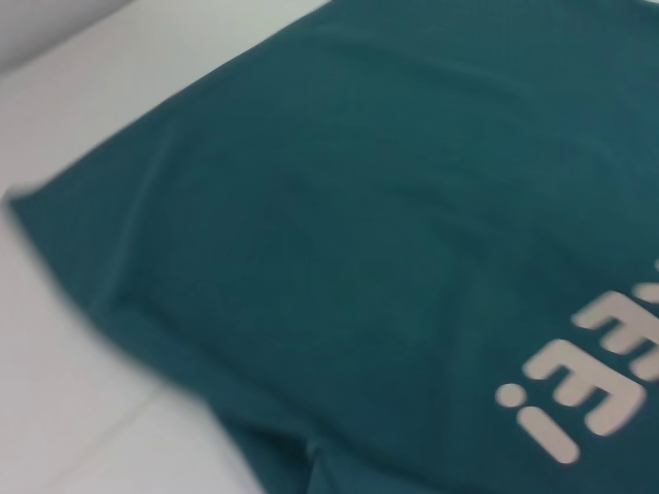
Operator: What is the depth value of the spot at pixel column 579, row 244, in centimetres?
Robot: 37.5 centimetres
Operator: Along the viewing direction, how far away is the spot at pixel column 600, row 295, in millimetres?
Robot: 348 millimetres
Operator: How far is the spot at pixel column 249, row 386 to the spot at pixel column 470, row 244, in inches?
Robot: 6.4 inches
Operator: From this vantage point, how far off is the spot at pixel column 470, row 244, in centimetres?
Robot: 39.9 centimetres
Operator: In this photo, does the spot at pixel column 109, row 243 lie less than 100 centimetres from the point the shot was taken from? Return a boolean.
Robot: true
